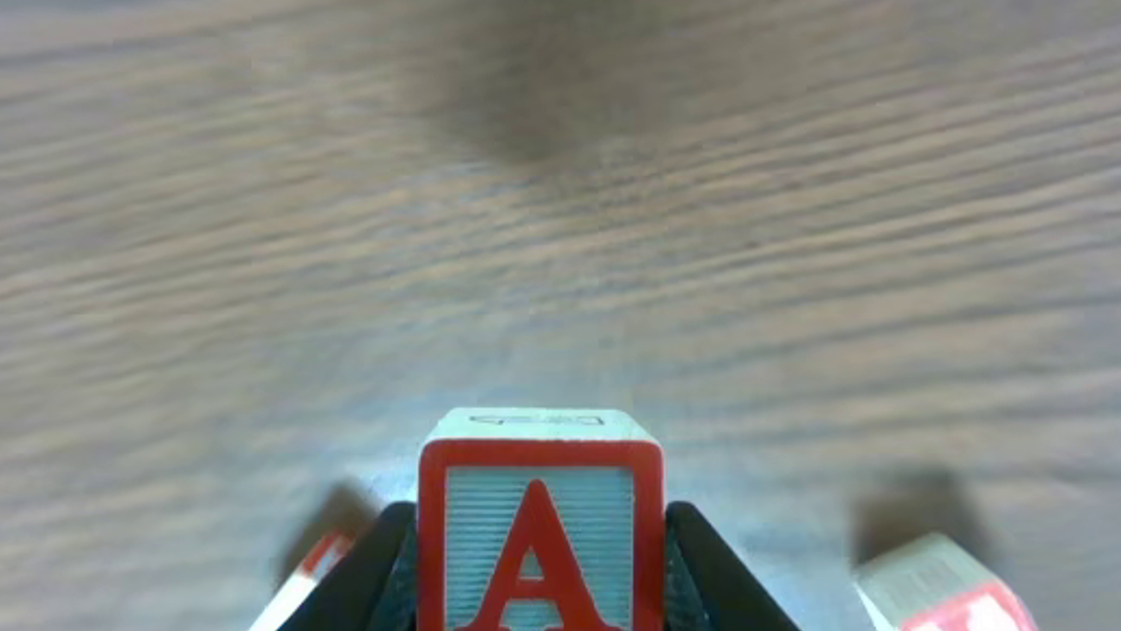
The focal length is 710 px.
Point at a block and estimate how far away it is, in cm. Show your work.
Pixel: (540, 480)
Edge pixels: (418, 542), (661, 545)
Apparent size = √((661 - 418)² + (545 - 542)²) = 243 px
True size ≈ 2.9 cm
Depth = focal length × true size / apparent size = 710 × 2.9 / 243 = 8.5 cm
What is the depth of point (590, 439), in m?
0.085
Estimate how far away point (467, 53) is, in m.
0.202
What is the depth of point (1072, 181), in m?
0.196
